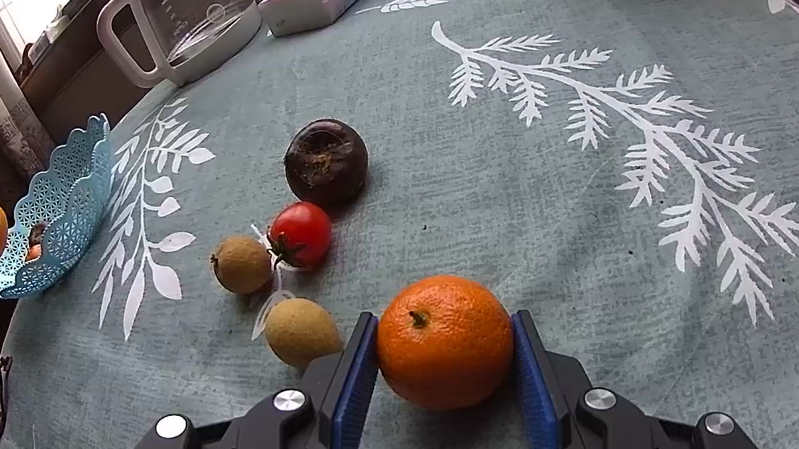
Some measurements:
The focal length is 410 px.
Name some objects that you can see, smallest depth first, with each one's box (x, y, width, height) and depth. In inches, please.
- red cherry tomato: [267, 202, 65, 67]; 6.3 in
- dark brown round fruit: [284, 119, 84, 89]; 7.2 in

